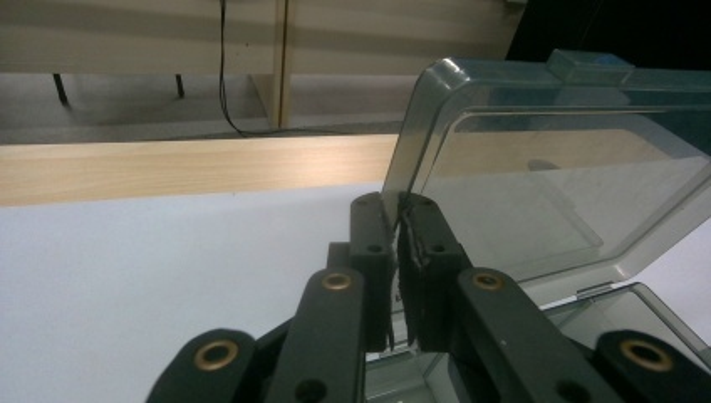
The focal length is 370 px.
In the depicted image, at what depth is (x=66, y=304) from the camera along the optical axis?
19.1 centimetres

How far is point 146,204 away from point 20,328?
0.096m

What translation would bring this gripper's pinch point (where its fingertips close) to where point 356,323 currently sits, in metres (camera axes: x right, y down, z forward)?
(-0.009, 0.013, -0.052)

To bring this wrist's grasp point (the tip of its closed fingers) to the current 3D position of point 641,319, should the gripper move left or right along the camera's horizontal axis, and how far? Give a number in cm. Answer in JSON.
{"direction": "right", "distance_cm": 16.7}

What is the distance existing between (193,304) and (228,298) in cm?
1.9

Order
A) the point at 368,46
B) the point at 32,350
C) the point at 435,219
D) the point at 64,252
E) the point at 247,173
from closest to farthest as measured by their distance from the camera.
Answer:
1. the point at 435,219
2. the point at 32,350
3. the point at 64,252
4. the point at 247,173
5. the point at 368,46

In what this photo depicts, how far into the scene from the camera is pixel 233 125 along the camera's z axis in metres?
1.504

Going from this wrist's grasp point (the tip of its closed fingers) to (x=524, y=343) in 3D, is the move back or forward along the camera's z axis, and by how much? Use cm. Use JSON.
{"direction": "back", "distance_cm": 5.8}

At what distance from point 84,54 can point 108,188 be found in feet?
3.651

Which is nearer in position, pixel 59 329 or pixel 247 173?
pixel 59 329

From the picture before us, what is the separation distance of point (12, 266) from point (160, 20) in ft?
3.797

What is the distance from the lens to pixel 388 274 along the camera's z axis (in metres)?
0.081

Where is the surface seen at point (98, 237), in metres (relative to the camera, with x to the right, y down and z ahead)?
(-0.160, 0.022, 0.224)

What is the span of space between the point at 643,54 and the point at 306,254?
129.2 centimetres

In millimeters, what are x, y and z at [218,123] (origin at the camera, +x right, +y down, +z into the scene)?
(-572, -327, 1516)

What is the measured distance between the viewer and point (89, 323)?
18.7 centimetres

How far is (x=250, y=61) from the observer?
1.302 meters

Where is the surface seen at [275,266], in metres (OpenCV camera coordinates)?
(-0.051, 0.041, 0.234)

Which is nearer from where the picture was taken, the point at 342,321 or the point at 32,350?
the point at 342,321

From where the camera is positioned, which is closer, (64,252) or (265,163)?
(64,252)

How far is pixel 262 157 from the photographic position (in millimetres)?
349

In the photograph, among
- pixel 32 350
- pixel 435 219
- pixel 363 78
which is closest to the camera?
pixel 435 219

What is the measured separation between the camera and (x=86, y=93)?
1.490 meters

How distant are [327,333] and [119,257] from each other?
20.9 cm

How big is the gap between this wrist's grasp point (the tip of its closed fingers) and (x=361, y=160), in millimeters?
266

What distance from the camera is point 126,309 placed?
0.195m

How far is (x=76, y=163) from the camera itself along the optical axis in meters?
0.297
